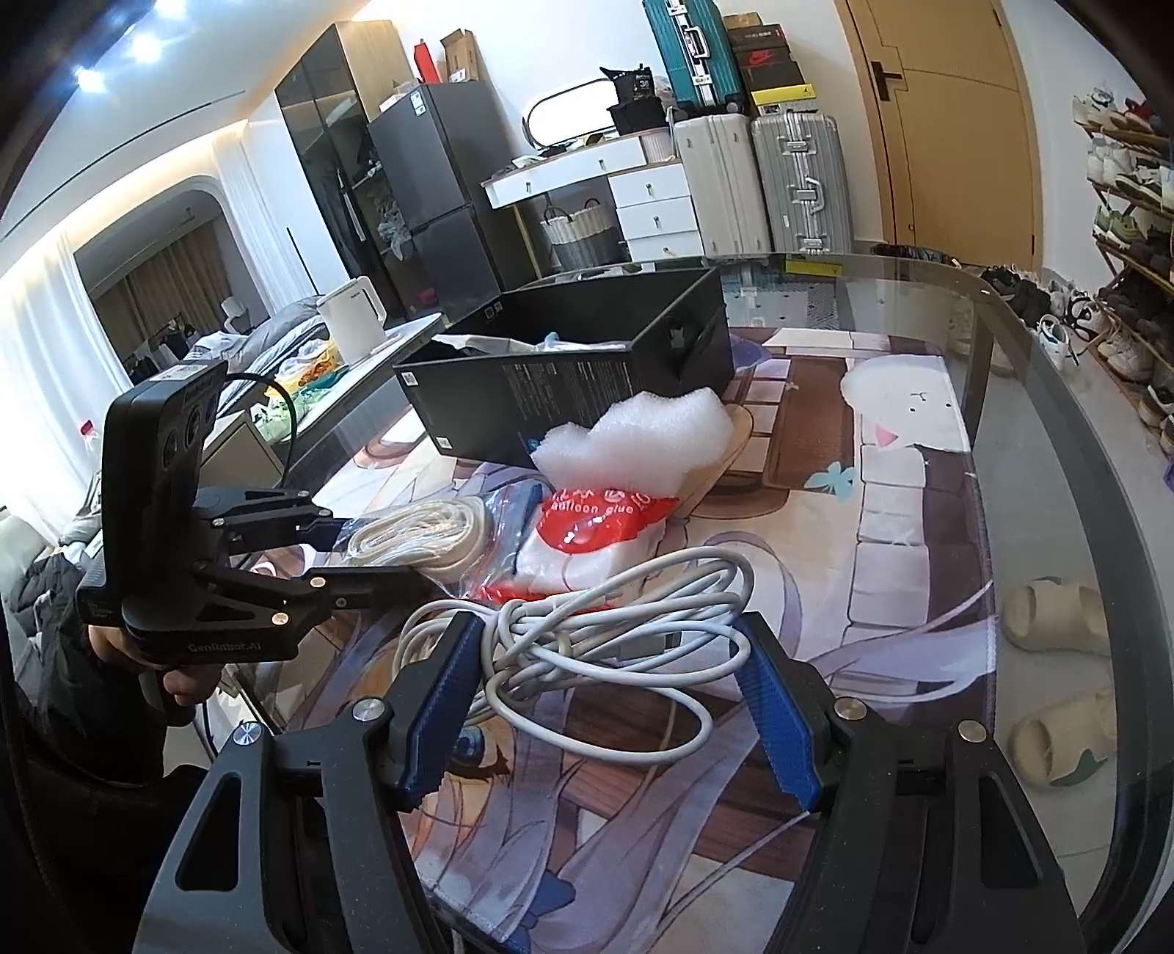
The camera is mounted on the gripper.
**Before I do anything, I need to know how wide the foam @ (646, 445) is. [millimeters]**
41mm

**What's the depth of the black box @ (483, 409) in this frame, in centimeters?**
24cm

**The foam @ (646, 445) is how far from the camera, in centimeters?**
17cm

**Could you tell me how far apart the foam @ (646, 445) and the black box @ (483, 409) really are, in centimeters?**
12cm

